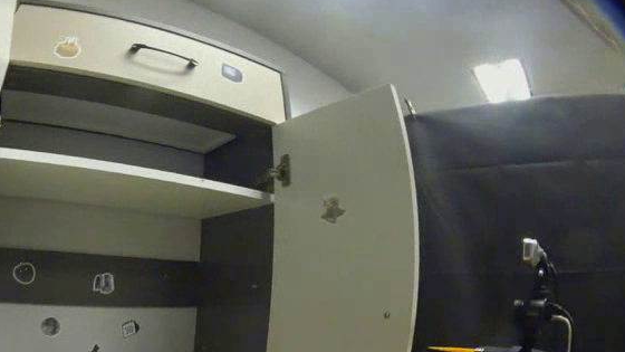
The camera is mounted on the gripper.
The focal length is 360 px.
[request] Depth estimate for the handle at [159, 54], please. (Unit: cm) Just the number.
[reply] 55.1
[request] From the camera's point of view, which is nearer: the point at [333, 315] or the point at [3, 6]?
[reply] point at [3, 6]
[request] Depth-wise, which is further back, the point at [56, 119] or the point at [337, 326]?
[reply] point at [56, 119]
